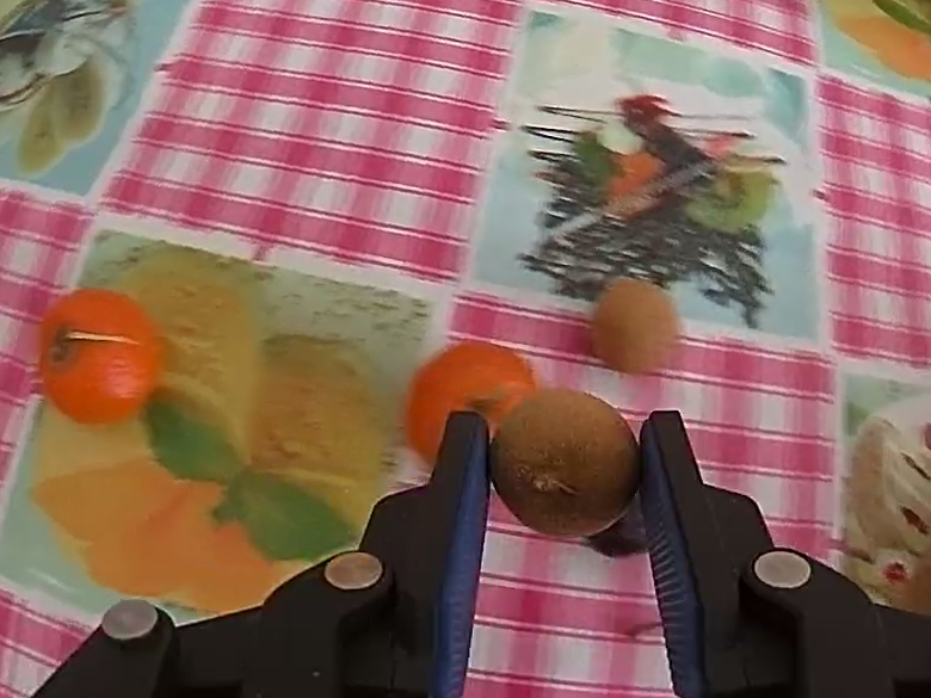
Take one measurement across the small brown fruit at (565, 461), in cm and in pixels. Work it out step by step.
Real size: about 2.5 cm
Endpoints: (565, 390), (565, 536)
Apparent size = 536 - 390 = 146 px
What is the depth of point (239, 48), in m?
0.248
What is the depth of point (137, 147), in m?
0.223
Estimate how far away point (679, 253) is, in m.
0.239
